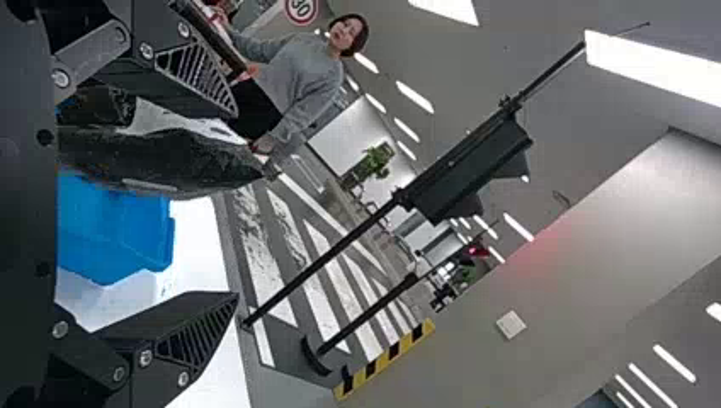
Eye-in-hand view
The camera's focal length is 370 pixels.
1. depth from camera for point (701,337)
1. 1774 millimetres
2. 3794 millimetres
2
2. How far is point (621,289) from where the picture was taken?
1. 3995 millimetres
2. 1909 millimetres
2
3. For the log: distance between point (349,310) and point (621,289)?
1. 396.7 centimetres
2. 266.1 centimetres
2
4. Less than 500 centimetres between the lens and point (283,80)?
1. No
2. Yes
2
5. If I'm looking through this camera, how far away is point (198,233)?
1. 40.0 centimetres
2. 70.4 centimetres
2
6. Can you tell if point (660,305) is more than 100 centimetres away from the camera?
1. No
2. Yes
2
